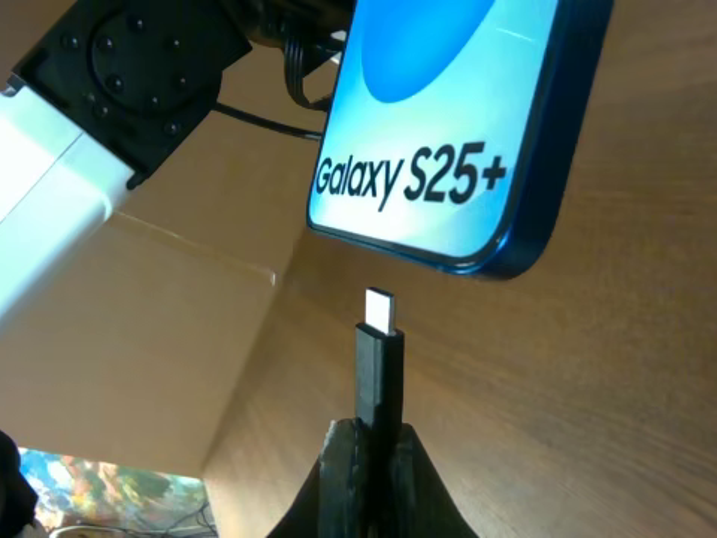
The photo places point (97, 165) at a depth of nineteen centimetres.
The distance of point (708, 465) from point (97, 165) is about thirty-two centimetres.
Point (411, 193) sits eight centimetres from the camera.
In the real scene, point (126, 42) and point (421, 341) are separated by thirty-eight centimetres, point to point.
